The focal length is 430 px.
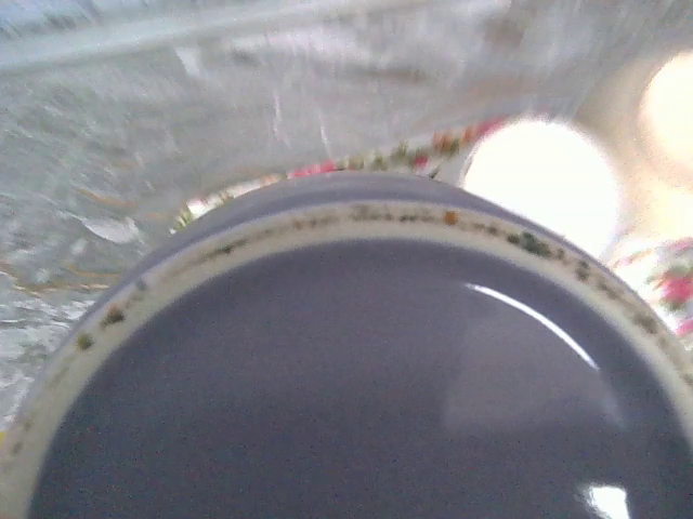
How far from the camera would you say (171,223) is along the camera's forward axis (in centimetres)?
24.2

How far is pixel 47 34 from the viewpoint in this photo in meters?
0.256

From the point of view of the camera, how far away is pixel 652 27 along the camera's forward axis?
30.3cm

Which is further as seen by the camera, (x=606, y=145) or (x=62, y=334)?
(x=62, y=334)

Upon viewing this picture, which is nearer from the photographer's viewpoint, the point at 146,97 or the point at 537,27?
the point at 146,97

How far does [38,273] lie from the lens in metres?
0.229

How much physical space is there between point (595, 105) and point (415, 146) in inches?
3.71

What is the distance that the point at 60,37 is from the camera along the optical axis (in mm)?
256

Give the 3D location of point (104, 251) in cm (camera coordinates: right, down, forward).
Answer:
(-13.8, -0.5, 23.5)

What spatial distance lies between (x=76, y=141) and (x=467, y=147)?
23.1 cm

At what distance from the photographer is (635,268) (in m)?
0.270

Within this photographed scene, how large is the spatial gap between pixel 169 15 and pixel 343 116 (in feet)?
0.420

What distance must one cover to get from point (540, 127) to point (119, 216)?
0.719ft

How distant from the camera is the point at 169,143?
24.8 centimetres

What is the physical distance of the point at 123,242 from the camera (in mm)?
237

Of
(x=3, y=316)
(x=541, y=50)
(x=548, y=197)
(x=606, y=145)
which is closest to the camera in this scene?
(x=548, y=197)

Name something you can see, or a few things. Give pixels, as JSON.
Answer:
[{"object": "purple mug", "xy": [325, 400]}]

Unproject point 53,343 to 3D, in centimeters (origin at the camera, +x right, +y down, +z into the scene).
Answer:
(-16.0, 4.5, 22.5)
